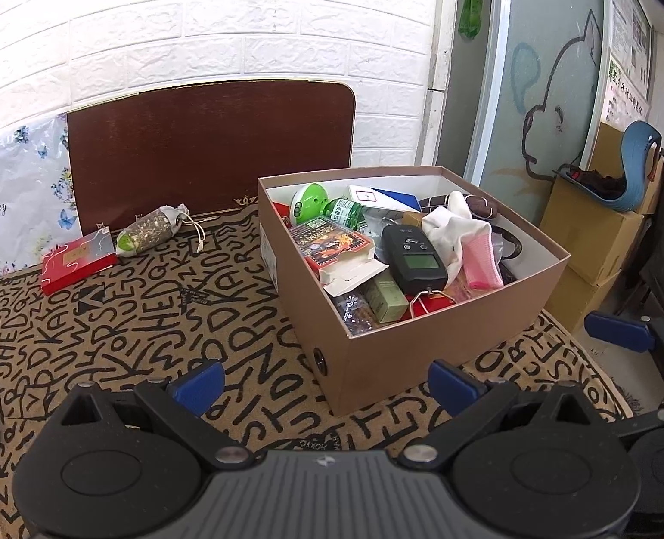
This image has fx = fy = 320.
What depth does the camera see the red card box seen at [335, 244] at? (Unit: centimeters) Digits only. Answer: 29.8
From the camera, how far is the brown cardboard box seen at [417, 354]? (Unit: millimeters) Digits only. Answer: 244
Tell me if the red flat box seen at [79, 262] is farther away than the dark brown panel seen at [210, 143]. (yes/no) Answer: No
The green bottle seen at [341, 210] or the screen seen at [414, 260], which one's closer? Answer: screen
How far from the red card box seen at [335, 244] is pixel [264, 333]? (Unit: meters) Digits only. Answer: 0.125
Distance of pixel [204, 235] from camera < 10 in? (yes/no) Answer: No
